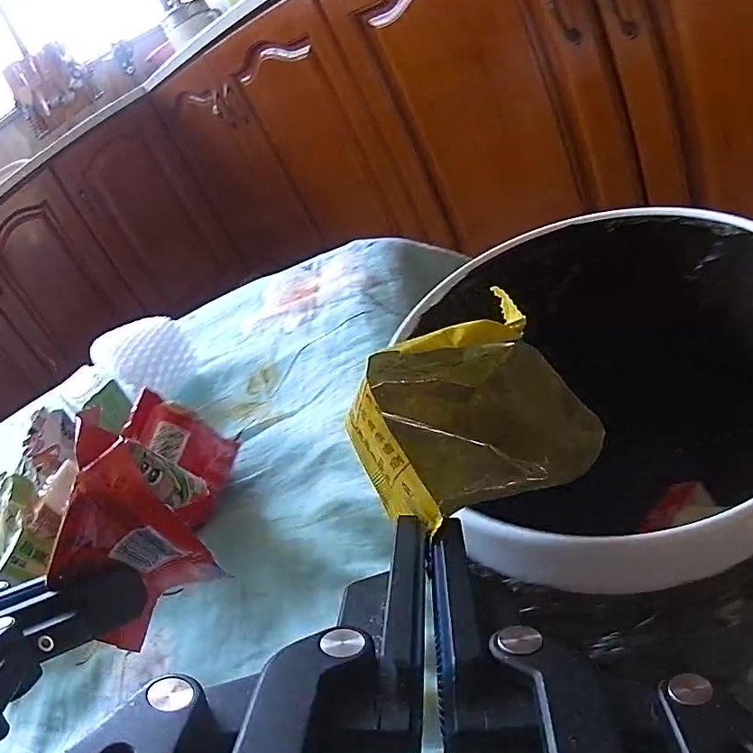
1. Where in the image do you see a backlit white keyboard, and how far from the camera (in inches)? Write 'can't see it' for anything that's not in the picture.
can't see it
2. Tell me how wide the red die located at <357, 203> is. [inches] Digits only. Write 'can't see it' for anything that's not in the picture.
can't see it
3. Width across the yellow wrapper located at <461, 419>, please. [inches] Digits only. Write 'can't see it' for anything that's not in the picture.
2.1
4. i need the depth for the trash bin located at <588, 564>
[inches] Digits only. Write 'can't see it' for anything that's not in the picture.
6.0
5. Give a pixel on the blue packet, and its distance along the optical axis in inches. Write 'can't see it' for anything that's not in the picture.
can't see it
